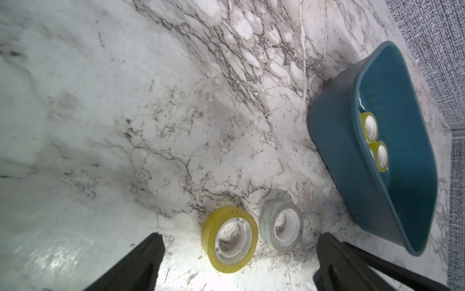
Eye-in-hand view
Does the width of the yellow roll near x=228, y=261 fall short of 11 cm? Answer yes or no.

Yes

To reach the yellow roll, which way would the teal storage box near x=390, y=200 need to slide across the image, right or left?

Left

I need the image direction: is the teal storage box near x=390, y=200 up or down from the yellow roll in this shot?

Up

